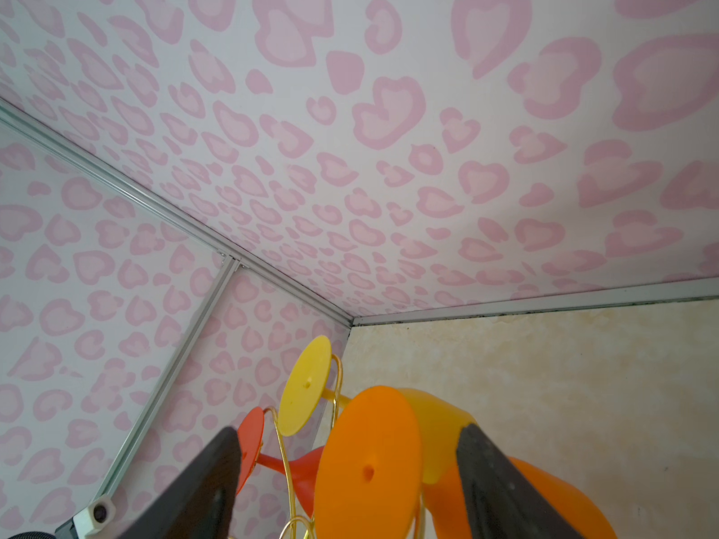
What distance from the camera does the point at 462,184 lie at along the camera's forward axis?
15.27 inches

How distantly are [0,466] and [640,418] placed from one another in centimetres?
100.7

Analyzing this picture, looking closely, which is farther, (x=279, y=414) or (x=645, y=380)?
(x=645, y=380)

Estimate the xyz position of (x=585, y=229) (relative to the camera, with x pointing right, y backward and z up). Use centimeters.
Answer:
(27.1, -37.8, 4.5)

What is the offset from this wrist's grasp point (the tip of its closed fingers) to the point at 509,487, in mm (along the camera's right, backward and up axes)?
(39, 25, 5)

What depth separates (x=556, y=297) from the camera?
0.49m

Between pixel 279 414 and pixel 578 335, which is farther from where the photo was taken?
pixel 578 335

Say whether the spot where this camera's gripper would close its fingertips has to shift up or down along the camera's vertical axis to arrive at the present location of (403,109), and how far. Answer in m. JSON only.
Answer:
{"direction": "up", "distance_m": 0.214}

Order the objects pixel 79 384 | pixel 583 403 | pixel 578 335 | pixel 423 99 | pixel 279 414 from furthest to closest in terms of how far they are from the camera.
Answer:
pixel 79 384, pixel 578 335, pixel 583 403, pixel 423 99, pixel 279 414

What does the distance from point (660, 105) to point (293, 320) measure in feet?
2.68

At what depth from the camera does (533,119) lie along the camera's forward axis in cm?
29.6

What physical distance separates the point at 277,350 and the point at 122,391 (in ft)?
1.18

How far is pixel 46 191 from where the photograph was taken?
2.028ft

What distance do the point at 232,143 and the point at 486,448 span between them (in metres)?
0.52

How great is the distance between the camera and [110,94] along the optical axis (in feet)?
1.57

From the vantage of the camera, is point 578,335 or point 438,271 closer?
point 578,335

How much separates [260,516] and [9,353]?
0.64 metres

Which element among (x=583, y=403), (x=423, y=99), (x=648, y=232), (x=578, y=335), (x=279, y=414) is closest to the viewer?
(x=279, y=414)

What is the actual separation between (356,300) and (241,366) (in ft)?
1.15

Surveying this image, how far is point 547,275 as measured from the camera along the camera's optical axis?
47.2cm

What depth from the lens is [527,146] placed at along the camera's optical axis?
0.32m

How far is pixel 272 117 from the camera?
0.41m

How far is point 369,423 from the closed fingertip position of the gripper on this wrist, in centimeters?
7.3

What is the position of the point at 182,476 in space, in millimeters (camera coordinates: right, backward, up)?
(-43, -70, -47)

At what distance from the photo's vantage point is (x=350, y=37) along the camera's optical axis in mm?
292

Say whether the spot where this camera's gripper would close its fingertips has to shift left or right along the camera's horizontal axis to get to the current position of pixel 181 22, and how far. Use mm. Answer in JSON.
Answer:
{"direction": "left", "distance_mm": 200}

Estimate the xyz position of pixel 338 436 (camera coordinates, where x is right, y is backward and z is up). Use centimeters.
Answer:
(-1.2, -17.2, -9.0)
